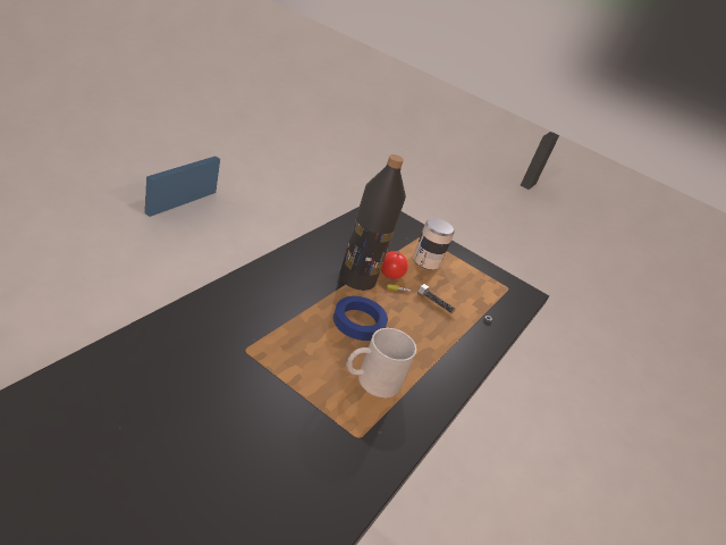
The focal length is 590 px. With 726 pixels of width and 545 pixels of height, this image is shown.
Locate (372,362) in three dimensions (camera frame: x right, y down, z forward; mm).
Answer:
(17, 161, 1065)

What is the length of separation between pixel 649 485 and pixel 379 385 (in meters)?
1.69

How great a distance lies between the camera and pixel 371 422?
104.1 cm

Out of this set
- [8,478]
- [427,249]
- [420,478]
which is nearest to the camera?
[8,478]

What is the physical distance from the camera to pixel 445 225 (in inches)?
57.18

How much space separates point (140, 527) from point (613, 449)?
2.06 meters

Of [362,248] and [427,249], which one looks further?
[427,249]

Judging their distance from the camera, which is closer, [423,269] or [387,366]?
[387,366]

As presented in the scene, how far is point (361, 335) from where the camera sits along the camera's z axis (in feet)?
3.93

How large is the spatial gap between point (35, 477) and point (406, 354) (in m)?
0.62

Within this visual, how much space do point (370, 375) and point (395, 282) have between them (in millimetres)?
367

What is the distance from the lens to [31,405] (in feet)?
2.94

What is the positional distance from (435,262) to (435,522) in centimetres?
92.0

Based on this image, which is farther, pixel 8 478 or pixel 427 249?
pixel 427 249

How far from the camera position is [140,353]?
1031mm

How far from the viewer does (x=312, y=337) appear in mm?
1175

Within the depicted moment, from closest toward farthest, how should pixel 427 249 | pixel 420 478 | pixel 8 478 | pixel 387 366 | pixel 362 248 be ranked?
pixel 8 478 → pixel 387 366 → pixel 362 248 → pixel 427 249 → pixel 420 478

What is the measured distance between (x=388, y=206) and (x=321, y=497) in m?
0.58

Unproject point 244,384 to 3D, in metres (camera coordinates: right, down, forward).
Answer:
(-0.207, 0.195, 1.037)

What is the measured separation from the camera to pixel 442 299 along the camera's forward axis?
4.578 ft

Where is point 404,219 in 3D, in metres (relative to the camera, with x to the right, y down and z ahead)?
(0.115, -0.147, 1.654)

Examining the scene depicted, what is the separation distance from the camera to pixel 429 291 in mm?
1372

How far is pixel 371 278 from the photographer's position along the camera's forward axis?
4.358 ft
